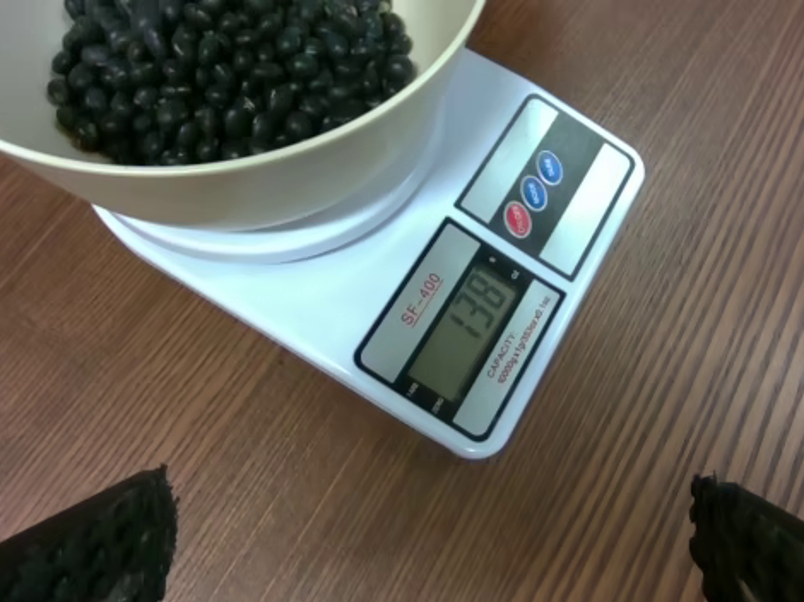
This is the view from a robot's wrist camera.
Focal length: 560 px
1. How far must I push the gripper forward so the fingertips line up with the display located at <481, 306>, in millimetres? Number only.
119
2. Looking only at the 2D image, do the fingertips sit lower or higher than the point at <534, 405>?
lower
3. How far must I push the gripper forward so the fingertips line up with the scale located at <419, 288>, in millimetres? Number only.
120
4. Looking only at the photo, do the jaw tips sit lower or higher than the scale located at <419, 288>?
lower
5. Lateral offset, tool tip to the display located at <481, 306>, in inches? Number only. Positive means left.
-0.5
